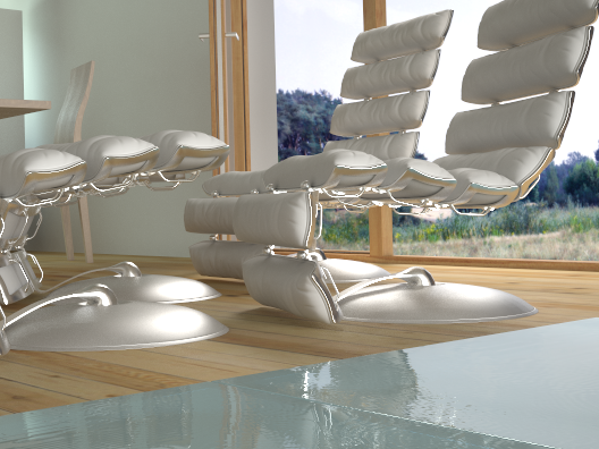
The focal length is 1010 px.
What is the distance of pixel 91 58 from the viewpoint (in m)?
5.95

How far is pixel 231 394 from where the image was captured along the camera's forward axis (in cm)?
147

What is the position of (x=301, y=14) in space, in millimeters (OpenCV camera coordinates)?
(32, -4132, 19648)

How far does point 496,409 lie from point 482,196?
3.37 feet

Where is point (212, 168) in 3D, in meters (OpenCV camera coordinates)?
(-0.18, -0.12, 2.11)

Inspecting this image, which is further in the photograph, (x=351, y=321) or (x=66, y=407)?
(x=351, y=321)

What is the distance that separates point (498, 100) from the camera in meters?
2.75

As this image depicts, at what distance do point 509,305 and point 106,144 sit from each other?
3.39ft

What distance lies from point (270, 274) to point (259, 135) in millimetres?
2976

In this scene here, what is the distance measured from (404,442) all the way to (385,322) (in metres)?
1.13

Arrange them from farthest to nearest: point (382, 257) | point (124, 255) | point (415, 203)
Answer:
1. point (124, 255)
2. point (382, 257)
3. point (415, 203)

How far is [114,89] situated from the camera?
5.78 metres

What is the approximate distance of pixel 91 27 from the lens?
594cm

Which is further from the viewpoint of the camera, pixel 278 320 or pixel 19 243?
pixel 19 243

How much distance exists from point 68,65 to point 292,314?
4102 millimetres

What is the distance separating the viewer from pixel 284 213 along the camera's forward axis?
219cm

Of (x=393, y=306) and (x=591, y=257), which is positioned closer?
(x=393, y=306)

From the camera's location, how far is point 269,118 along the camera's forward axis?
5370 millimetres

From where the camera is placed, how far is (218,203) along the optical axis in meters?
3.47

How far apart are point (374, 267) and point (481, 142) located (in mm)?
1084

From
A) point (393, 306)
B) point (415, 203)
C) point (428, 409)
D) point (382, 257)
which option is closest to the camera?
point (428, 409)

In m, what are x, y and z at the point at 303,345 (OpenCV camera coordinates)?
(0.01, 0.23, 1.96)

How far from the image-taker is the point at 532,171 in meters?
2.32
